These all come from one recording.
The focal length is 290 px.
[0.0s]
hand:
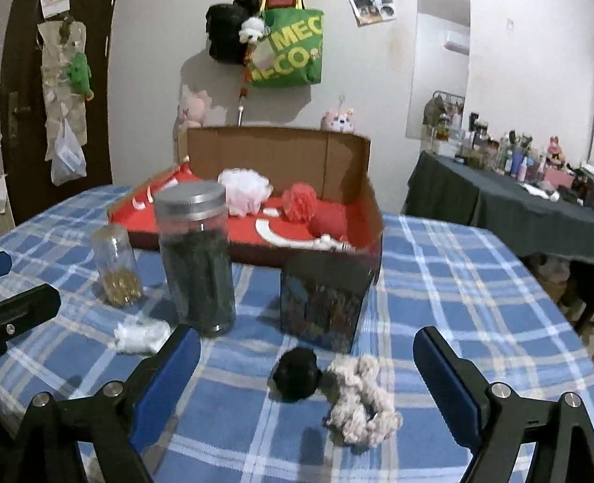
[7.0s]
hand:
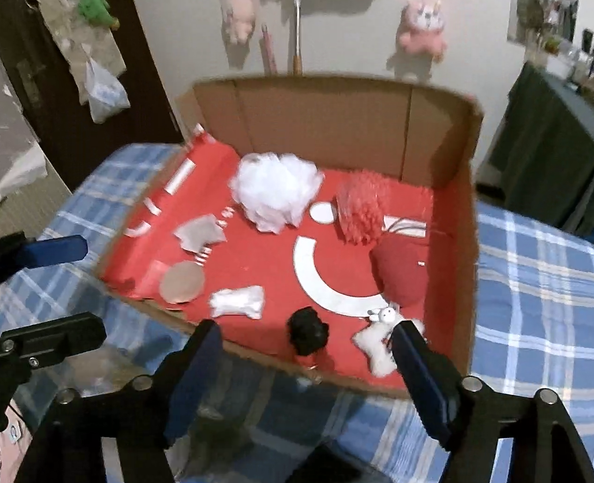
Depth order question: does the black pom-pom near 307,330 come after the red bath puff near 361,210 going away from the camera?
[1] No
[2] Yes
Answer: 1
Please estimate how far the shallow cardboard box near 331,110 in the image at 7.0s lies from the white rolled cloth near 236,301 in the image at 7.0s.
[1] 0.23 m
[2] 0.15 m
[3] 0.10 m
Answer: 1
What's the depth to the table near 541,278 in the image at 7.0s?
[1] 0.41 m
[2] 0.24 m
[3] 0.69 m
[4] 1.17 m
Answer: 2
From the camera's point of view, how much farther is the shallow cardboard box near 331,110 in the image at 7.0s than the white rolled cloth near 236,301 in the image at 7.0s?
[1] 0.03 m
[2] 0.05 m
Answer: 2
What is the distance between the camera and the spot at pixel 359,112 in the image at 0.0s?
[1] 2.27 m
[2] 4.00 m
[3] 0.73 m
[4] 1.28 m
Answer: 4
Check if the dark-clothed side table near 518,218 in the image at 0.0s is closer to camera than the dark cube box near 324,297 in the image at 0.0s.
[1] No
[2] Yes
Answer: 1
